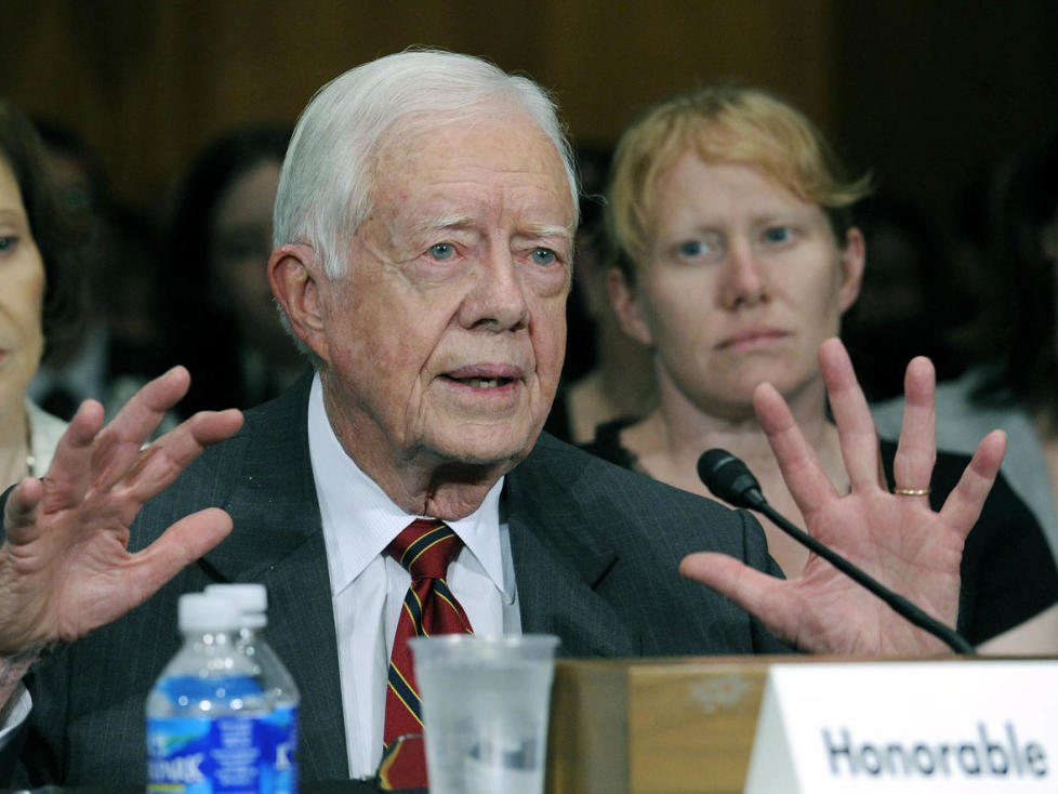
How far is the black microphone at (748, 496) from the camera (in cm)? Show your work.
Edges: (702, 452), (956, 654)
Physical size across the view ≈ 32.0 cm
Apparent size = √((956 − 702)² + (654 − 452)²) = 325 px
Focal length ≈ 3210 px
Distance from the camera = focal length × physical size ÷ apparent size = 3210 × 32.0 ÷ 325 = 316.1 cm
